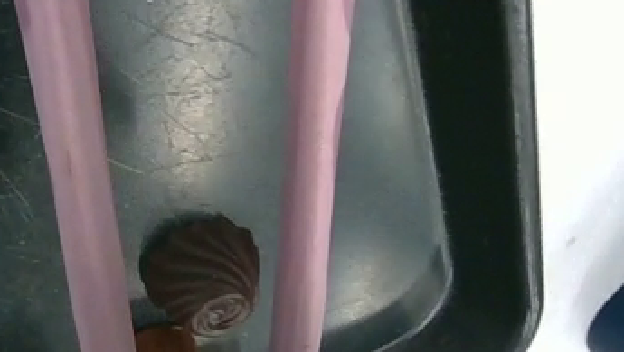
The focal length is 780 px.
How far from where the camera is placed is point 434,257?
23.1cm

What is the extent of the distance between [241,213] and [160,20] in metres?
0.055

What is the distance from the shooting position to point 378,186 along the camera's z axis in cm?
20.7

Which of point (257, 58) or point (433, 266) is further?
point (433, 266)

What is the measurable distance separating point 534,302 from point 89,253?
159 mm

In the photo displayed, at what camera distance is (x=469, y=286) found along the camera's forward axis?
0.766ft

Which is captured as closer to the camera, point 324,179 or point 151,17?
point 324,179

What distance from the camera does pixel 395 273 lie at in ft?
0.749

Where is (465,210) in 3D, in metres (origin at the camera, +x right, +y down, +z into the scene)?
(0.040, 0.010, 0.213)

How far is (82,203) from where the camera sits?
0.086 metres

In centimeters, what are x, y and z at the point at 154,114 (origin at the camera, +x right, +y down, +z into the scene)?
(-3.4, -1.3, 16.8)

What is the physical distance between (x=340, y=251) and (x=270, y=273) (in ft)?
0.068

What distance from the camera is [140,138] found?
0.557 ft

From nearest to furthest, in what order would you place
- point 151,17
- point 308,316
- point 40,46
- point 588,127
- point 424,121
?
point 40,46, point 308,316, point 151,17, point 424,121, point 588,127

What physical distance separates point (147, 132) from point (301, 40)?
94 mm

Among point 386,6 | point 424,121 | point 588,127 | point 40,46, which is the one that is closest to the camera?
point 40,46

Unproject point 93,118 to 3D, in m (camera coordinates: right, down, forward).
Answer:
(-0.023, -0.006, 0.083)

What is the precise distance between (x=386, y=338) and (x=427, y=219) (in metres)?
0.045

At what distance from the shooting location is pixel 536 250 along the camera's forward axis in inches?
8.17

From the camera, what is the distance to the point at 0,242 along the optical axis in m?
0.168

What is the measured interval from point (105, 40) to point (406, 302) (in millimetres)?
125

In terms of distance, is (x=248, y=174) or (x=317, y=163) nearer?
(x=317, y=163)

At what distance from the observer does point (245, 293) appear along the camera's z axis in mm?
184
